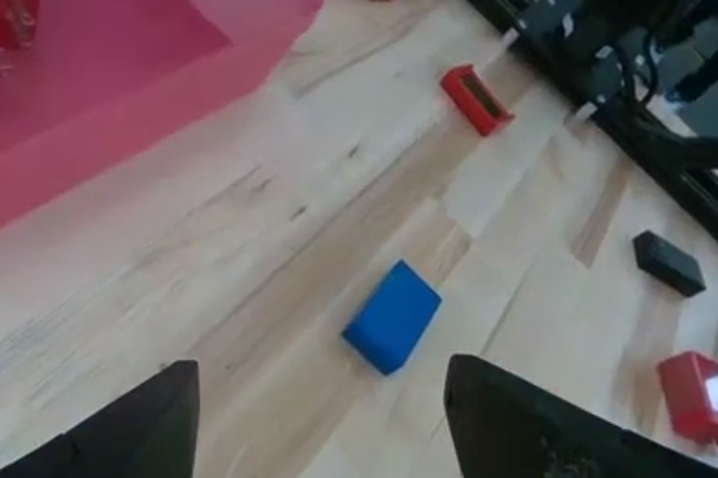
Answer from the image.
If the gripper were directly over the blue block @ (384, 331) but should be over the red block @ (706, 409), which way should it shift to correct the error, right or left? Answer: right
If this photo were rotated 180 degrees, which side would the red block @ (706, 409) be on, left or right? Answer: left
If the camera pans steadily, which direction, right or left, makes the translucent pink plastic tray @ (169, 22) drop out of view soonest? Answer: right
